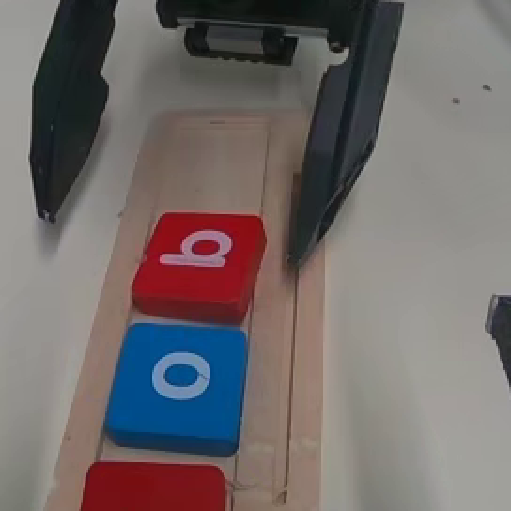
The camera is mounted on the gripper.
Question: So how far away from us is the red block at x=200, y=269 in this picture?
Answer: About 198mm.

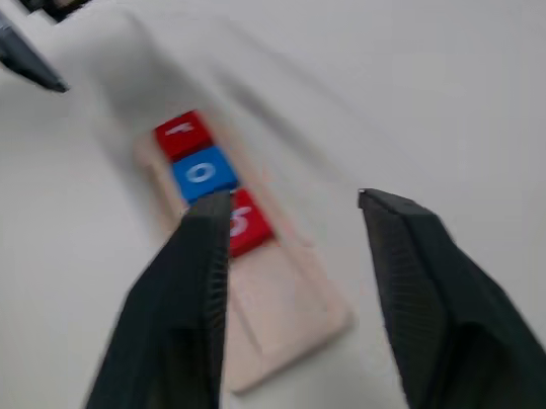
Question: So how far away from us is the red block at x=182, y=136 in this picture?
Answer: About 231mm.

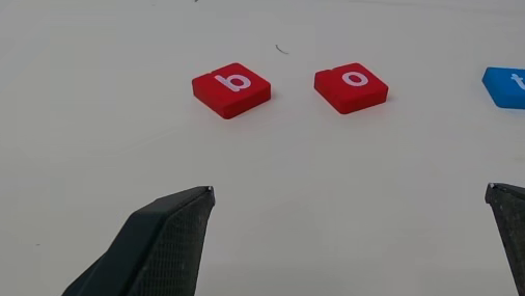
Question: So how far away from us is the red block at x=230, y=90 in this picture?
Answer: About 223mm.

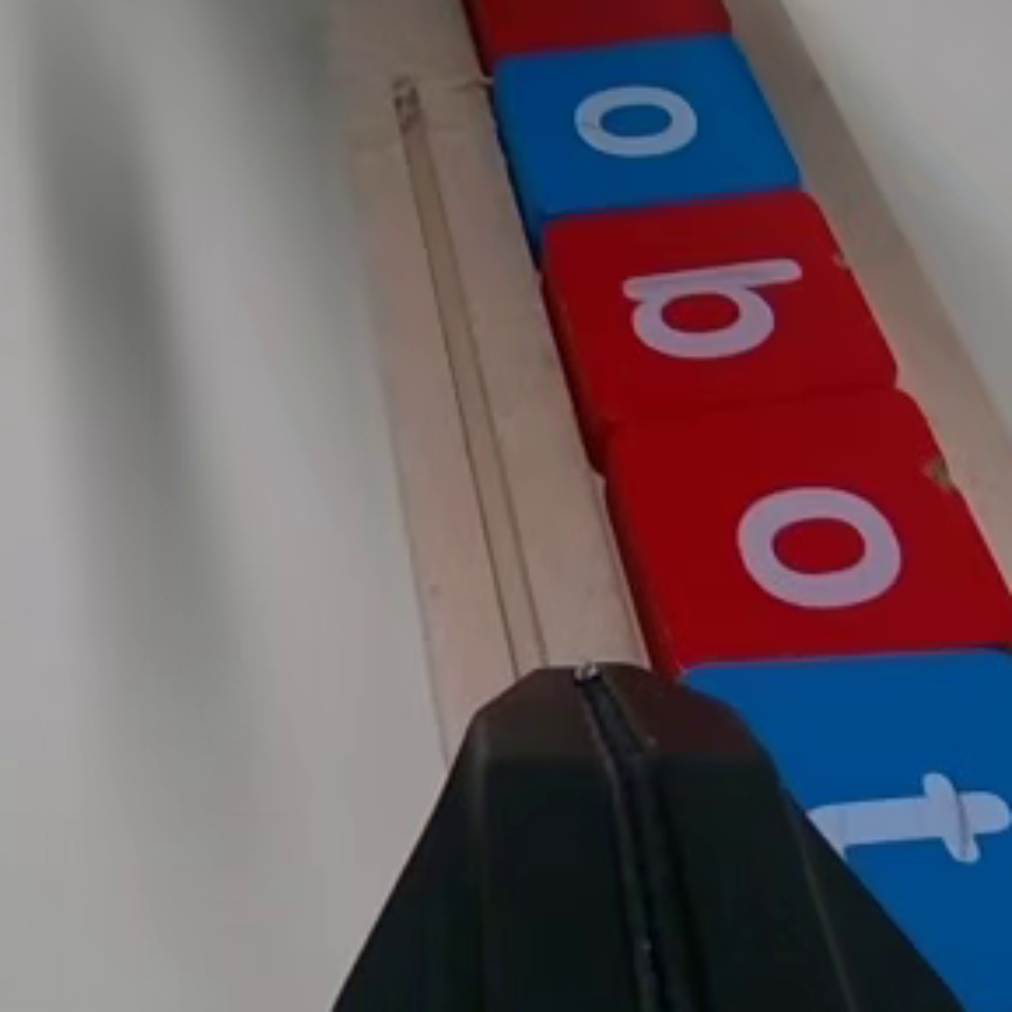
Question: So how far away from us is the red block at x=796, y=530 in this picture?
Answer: About 124mm.

